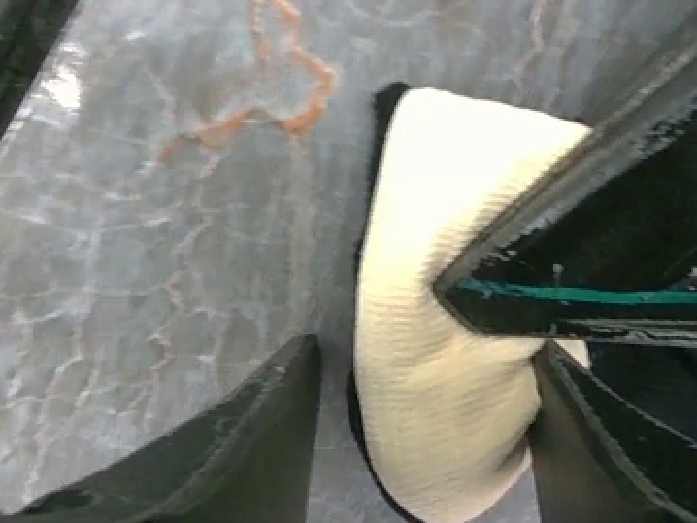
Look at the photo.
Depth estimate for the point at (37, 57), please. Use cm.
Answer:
The depth is 12.8 centimeters.
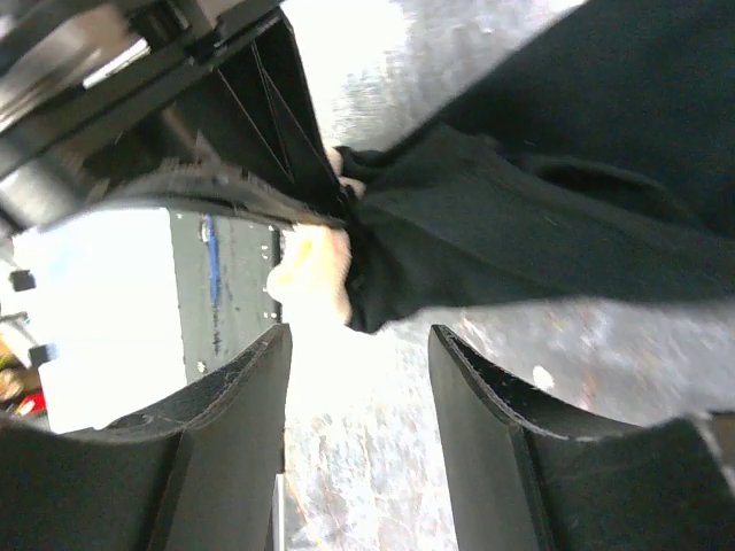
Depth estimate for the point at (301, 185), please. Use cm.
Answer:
The depth is 16.5 centimeters.
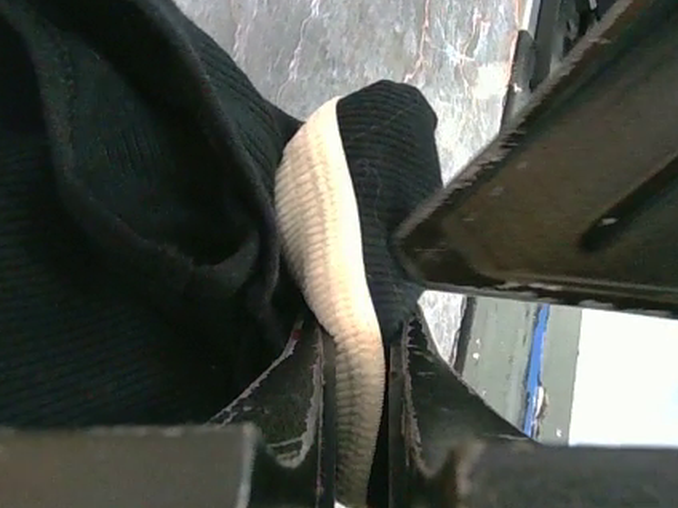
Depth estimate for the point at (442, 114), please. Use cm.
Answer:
The depth is 22.1 centimeters.
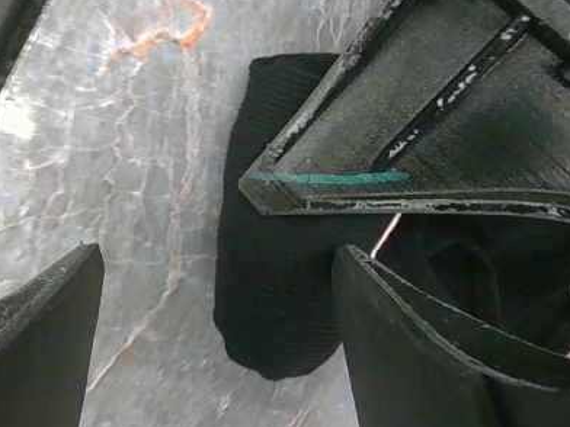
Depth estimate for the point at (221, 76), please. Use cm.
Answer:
The depth is 17.1 centimeters.
